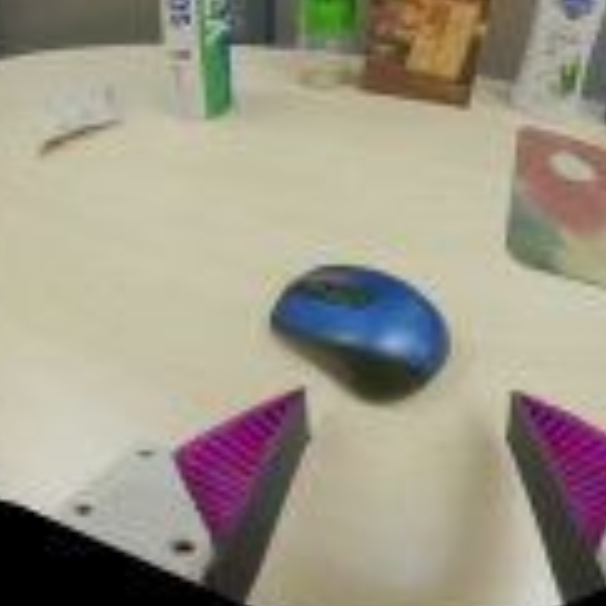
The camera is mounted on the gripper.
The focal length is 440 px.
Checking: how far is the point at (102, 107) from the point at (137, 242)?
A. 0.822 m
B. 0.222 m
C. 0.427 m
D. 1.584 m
B. 0.222 m
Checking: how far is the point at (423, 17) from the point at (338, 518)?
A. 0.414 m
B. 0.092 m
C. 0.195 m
A. 0.414 m
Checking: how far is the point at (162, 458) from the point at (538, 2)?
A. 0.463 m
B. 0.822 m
A. 0.463 m
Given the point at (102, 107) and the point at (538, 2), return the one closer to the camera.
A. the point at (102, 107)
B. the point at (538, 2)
B. the point at (538, 2)
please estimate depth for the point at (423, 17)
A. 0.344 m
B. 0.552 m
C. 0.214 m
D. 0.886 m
A. 0.344 m
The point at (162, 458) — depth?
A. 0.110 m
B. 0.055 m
A. 0.110 m
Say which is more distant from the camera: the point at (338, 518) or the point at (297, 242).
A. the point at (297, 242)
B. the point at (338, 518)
A. the point at (297, 242)
